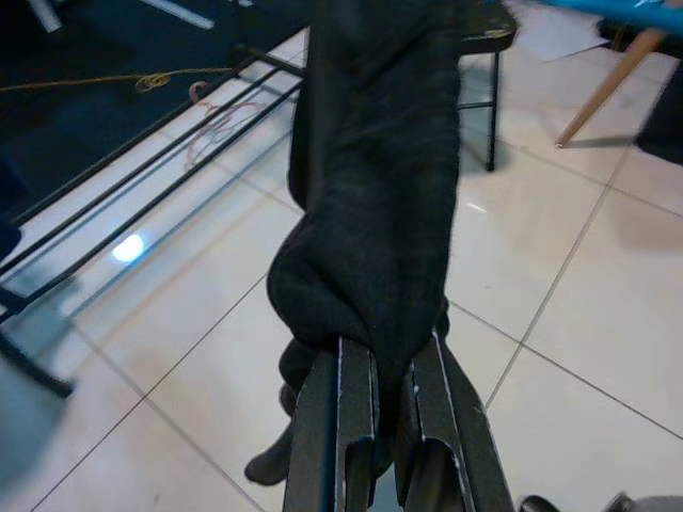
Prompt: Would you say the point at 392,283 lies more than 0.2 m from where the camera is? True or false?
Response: false

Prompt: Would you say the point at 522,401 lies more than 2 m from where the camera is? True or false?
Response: false

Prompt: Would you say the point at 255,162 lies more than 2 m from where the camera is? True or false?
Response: false

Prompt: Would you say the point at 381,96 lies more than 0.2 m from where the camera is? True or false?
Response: false

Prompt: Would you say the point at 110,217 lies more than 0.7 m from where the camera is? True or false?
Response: true

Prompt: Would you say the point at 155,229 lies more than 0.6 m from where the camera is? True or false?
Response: true

